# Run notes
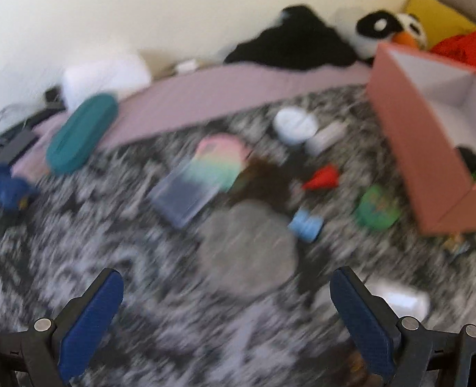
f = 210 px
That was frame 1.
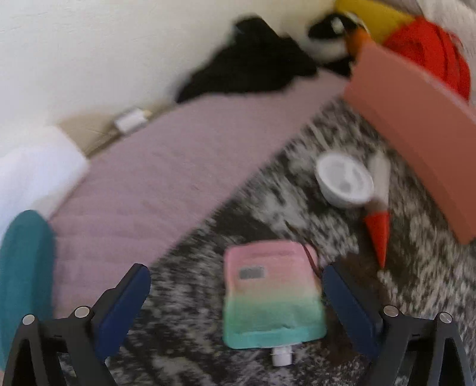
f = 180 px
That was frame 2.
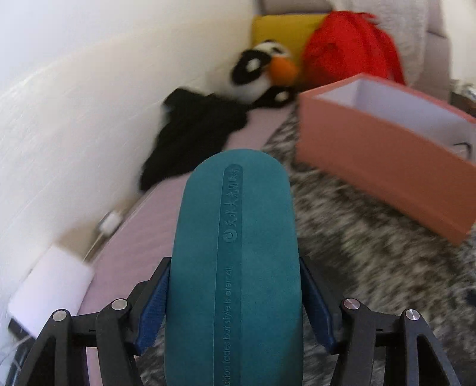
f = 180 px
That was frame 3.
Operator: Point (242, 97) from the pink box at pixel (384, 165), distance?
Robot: 468 millimeters
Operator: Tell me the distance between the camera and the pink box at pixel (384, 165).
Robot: 225 millimeters
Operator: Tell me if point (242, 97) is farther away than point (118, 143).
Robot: Yes
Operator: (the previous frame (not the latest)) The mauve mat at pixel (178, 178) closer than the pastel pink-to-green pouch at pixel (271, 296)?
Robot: No
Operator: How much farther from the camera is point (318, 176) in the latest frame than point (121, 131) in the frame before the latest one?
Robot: 61 millimeters
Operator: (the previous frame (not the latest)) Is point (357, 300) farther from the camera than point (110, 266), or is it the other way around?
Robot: Point (110, 266)
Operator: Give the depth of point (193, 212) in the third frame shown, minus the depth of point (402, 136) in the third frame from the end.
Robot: -174 millimeters
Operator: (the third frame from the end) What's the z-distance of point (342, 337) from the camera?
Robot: 200 millimeters
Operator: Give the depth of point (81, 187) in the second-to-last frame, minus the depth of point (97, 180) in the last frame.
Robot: -134 millimeters
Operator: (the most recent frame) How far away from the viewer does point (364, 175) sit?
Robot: 261 millimeters
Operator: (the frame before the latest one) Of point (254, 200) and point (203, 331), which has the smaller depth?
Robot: Point (203, 331)
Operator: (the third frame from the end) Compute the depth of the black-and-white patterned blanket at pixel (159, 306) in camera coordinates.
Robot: 202 millimeters
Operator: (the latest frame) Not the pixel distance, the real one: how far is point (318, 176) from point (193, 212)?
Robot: 272 millimeters
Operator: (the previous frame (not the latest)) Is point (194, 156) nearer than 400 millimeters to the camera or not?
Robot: Yes
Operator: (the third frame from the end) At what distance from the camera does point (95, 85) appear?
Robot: 347 millimeters
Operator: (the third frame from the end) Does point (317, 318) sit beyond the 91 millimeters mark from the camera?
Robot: Yes
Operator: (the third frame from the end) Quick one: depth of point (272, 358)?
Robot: 185 millimeters
